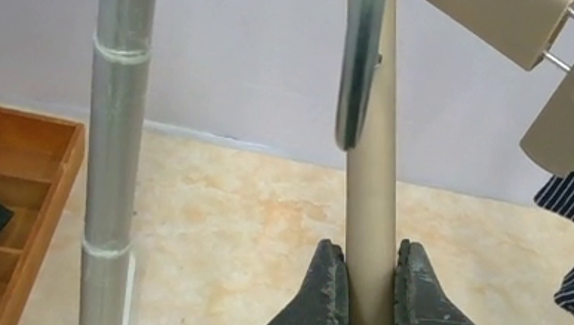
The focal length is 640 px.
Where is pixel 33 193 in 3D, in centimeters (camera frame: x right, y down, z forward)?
(-23.3, 3.0, 63.4)

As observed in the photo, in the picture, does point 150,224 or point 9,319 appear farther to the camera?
point 150,224

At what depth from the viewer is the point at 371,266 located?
0.395 ft

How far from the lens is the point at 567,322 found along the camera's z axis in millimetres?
698

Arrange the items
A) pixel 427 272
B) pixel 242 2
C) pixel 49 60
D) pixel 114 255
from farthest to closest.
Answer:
pixel 49 60
pixel 242 2
pixel 114 255
pixel 427 272

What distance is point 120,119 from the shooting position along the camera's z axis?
0.871 ft

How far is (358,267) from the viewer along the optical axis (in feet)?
0.398

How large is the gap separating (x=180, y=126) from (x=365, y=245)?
2.240 feet

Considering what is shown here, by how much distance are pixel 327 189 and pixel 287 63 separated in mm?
160

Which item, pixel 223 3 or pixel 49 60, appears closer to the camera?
pixel 223 3

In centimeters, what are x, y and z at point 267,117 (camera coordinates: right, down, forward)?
(-2.0, -5.2, 77.0)

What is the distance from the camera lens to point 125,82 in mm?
254

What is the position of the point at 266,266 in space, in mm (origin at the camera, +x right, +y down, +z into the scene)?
(-19, 108, 672)

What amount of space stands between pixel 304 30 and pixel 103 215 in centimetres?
43.1

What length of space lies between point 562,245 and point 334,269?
76.3cm

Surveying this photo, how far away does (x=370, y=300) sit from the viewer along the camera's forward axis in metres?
0.118

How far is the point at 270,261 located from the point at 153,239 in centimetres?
12.0

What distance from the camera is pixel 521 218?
81.5cm

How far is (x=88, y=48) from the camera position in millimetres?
719

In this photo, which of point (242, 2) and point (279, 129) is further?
point (279, 129)

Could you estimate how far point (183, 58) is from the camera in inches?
28.46

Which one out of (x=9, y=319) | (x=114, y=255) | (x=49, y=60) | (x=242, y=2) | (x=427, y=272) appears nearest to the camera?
(x=427, y=272)

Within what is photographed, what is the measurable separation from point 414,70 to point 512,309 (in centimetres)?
29.2
